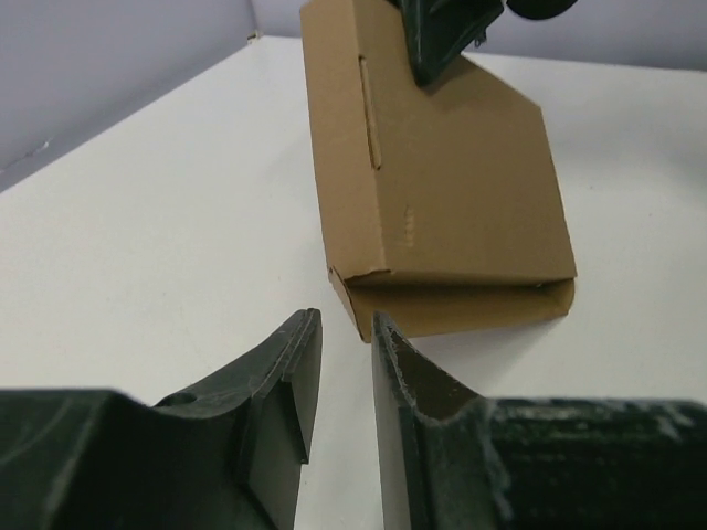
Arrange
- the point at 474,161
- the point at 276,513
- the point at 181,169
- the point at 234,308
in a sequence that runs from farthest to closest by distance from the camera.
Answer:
the point at 181,169, the point at 234,308, the point at 474,161, the point at 276,513

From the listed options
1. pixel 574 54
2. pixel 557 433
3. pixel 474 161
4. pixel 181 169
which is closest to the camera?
pixel 557 433

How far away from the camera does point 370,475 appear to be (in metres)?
0.244

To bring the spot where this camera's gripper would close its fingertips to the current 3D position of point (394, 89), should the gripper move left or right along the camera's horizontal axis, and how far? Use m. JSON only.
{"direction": "right", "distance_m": 0.021}

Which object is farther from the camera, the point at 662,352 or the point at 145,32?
the point at 145,32

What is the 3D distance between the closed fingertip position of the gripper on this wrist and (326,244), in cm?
4.4

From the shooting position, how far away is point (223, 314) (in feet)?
1.111

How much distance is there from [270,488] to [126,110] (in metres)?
0.701

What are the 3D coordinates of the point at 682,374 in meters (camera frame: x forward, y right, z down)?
(0.264, 0.200, 0.065)

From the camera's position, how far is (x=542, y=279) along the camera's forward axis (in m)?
0.268

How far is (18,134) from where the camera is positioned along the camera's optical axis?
0.541 m

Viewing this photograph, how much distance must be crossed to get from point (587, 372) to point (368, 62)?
0.743 feet

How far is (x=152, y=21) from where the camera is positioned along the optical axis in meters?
0.657

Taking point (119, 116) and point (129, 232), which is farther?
point (119, 116)

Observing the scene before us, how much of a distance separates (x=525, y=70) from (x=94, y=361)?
1.947 feet

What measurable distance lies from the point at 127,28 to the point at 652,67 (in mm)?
735

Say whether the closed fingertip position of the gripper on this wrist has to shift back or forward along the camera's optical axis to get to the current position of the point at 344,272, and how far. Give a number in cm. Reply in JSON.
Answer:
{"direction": "forward", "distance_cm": 2.5}

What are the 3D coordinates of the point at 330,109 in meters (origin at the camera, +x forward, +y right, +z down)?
(0.186, -0.012, -0.069)

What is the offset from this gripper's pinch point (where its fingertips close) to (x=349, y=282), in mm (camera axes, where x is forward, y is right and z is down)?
(26, 1, -11)

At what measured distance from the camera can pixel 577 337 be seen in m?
0.289

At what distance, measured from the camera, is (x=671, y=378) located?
0.263m

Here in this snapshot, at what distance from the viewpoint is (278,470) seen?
0.081m

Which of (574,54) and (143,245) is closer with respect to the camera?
(143,245)

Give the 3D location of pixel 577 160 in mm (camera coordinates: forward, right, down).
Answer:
(423, 216, -107)

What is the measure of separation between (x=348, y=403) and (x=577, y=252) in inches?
8.51

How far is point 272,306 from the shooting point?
0.339 meters

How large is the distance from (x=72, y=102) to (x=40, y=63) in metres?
0.056
